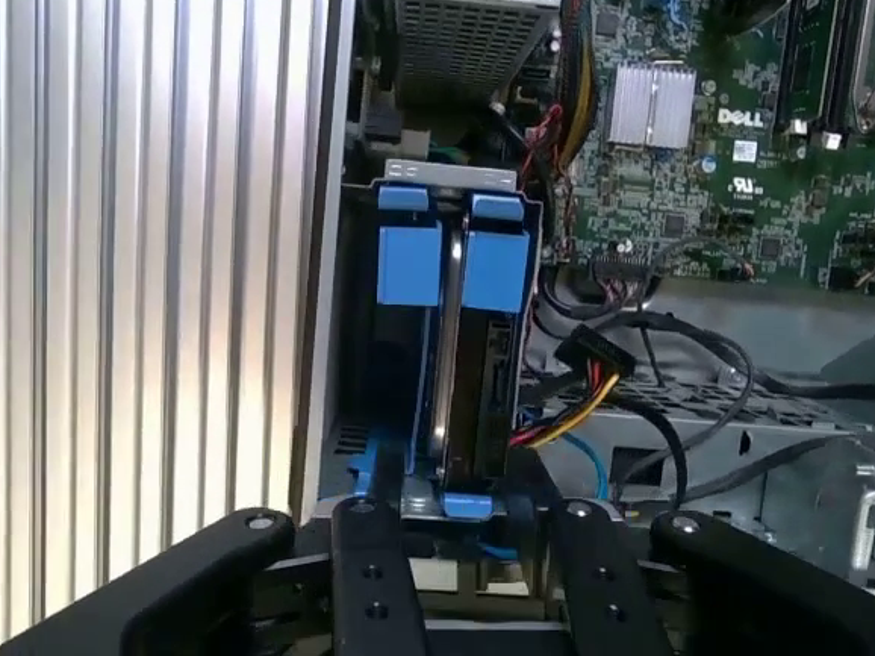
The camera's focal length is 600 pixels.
[request] Would you mind estimating how wide the silver heatsink at column 653, row 96 is in centimetres?
[reply] Approx. 4.6 centimeters.
[request] Can you tell how far the silver heatsink at column 653, row 96 is from the camera in centimetres?
[reply] Approx. 32.9 centimeters.
